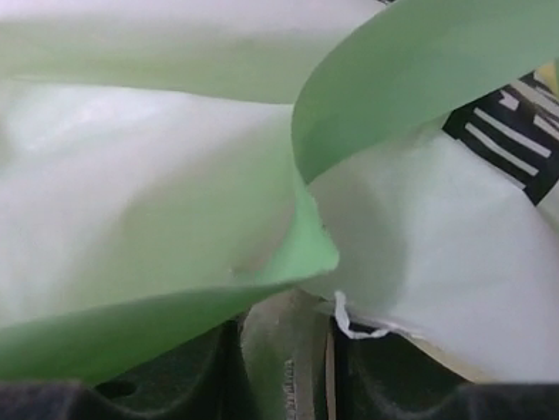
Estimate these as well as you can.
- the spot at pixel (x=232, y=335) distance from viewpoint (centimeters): 10
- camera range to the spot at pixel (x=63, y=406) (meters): 0.03
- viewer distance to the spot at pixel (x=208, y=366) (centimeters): 8
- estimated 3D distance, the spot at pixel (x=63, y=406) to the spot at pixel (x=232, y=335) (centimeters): 6
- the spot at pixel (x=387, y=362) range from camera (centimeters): 8
